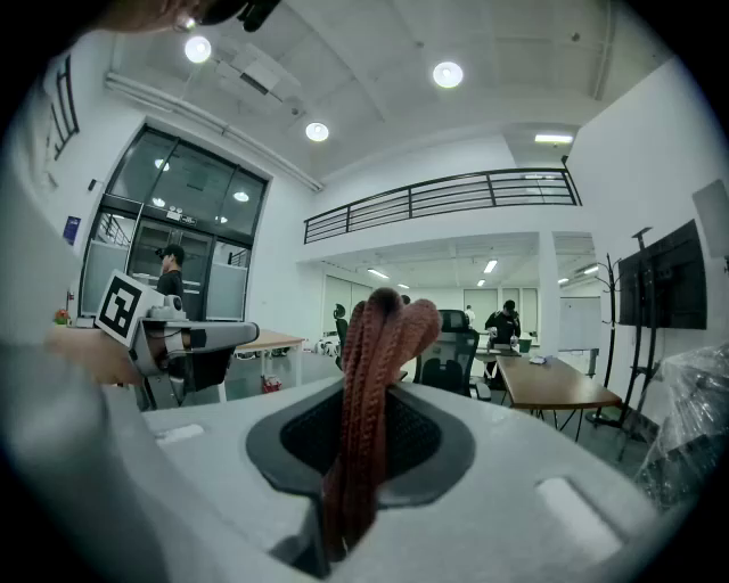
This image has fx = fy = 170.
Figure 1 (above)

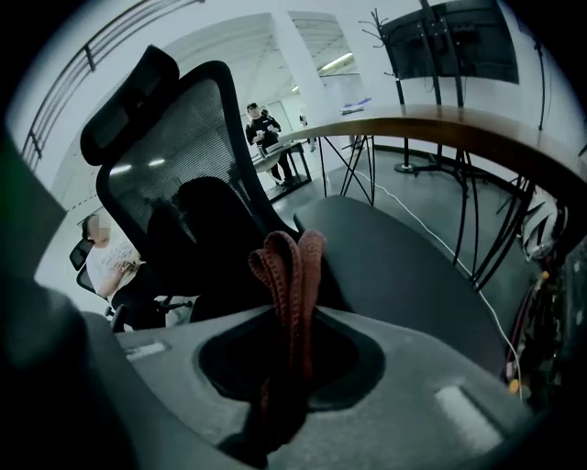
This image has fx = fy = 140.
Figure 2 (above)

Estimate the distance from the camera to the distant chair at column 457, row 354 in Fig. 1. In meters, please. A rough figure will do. 1.2m
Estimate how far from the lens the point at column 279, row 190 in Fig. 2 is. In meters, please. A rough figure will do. 2.0m
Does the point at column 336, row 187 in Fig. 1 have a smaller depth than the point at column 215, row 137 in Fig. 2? no
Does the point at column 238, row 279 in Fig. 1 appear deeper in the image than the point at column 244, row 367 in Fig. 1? yes
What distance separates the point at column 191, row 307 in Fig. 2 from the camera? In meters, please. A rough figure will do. 1.0m
